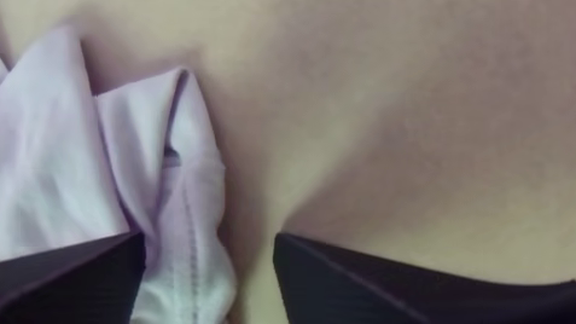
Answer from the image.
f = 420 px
- Distance of the spot at (179, 45) from the lens? Round it. Write numbers in words.
- twelve centimetres
- Which one is less deep in the scene, the spot at (54, 314) or the spot at (477, 96)?
- the spot at (54, 314)
- What distance separates the spot at (228, 47) from the camera? Round it. Write numbers in words.
- twelve centimetres
